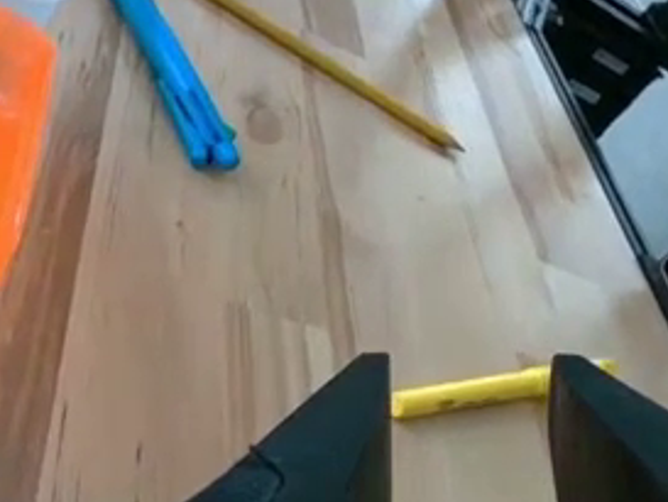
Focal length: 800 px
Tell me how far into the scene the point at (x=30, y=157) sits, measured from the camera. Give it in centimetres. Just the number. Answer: 21.7
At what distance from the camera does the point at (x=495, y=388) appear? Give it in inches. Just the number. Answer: 12.3
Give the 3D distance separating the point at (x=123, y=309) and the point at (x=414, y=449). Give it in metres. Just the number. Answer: 0.108
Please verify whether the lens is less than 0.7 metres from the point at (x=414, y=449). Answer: Yes.
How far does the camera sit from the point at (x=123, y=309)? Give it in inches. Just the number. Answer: 9.8
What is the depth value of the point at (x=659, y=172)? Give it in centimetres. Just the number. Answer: 306.8
